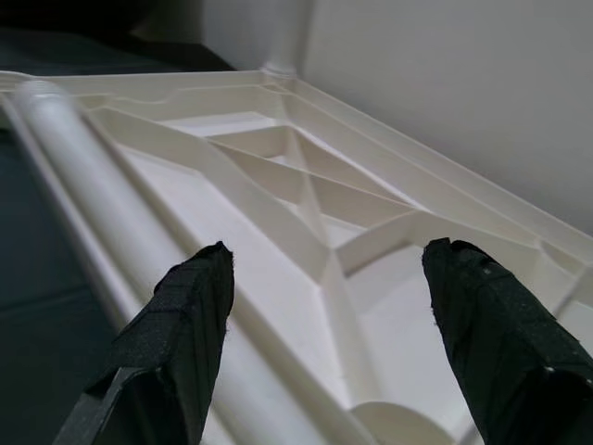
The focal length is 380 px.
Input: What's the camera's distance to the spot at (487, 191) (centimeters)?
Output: 35.1
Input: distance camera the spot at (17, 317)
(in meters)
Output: 0.195
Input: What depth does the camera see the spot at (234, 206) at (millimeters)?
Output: 281
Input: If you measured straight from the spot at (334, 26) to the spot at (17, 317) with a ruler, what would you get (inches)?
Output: 17.3
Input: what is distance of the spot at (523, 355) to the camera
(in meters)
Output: 0.061
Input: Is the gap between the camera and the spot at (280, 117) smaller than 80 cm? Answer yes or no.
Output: Yes.
